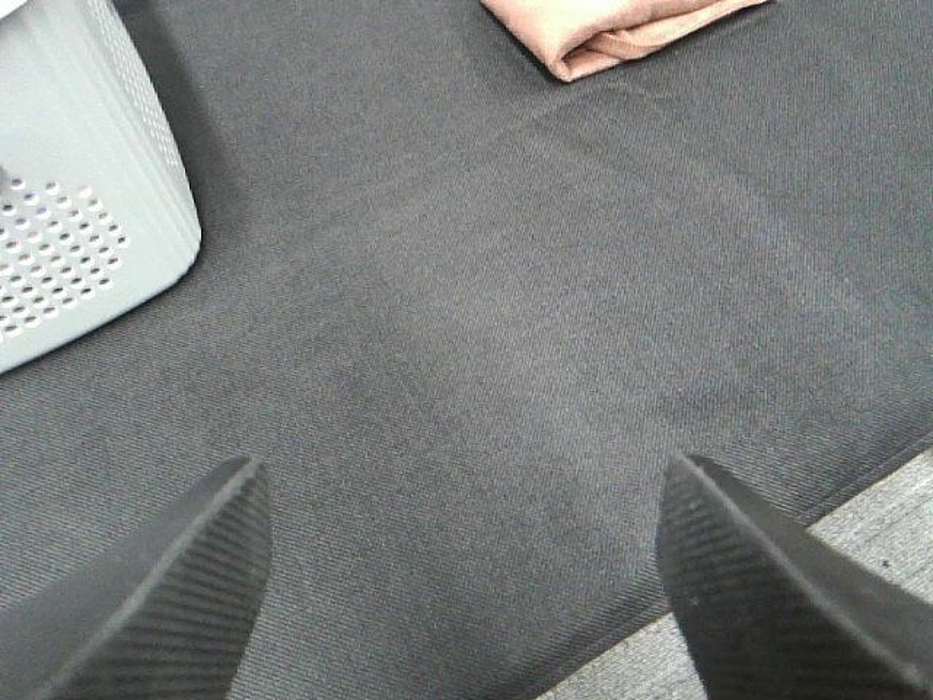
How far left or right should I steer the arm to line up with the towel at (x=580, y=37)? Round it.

0.08 meters right

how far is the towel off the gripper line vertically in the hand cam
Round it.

0.08 meters up

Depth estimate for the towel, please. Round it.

approximately 0.48 meters

